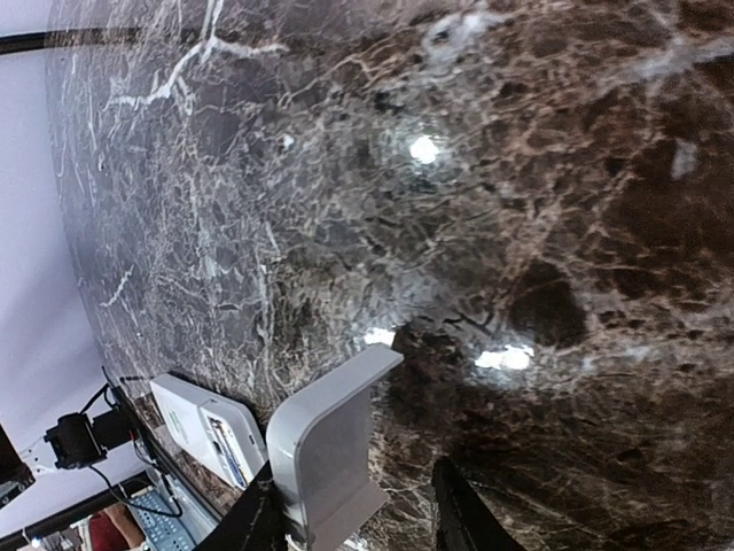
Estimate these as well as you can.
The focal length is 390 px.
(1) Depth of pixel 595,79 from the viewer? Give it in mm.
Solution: 50 mm or so.
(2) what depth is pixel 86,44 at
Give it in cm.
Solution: Approximately 24.9 cm.
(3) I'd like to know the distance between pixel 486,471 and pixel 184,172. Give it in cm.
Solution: Close to 15.8 cm.
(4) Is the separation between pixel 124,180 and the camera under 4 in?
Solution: no
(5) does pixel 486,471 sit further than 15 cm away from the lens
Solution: no
